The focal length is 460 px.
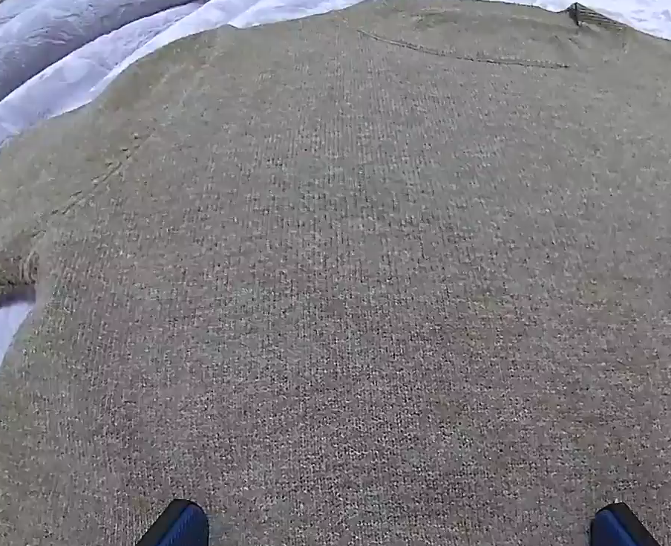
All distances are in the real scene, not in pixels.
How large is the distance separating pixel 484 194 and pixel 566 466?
3.56 inches

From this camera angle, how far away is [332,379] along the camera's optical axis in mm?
108

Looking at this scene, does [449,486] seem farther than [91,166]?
No

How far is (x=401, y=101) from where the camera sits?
0.614ft

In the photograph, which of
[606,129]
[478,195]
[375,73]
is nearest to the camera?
[478,195]

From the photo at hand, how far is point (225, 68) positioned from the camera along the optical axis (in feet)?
0.742

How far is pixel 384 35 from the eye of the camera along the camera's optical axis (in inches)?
9.35

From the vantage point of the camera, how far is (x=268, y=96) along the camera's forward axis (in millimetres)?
200

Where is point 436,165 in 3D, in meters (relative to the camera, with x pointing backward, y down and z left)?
(-0.156, -0.039, -0.034)

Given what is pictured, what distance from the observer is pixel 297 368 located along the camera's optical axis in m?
0.112

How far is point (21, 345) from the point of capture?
0.130 metres

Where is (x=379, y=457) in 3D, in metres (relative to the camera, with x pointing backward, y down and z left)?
(-0.093, 0.040, -0.009)

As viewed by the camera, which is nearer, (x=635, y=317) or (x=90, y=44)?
(x=635, y=317)

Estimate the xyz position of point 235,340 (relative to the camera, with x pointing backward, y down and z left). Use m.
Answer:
(-0.121, 0.017, 0.027)

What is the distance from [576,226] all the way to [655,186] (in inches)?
1.88

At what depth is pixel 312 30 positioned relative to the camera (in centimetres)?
25.0

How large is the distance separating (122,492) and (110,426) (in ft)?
0.066

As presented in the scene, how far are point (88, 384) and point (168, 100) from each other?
15.0cm

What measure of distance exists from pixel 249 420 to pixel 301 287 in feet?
0.134

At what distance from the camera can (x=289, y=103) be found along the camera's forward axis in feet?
0.634

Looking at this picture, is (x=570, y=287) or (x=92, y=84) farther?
(x=92, y=84)

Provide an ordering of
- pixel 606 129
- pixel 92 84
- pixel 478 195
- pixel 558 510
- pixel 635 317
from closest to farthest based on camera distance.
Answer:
pixel 558 510 → pixel 635 317 → pixel 478 195 → pixel 606 129 → pixel 92 84
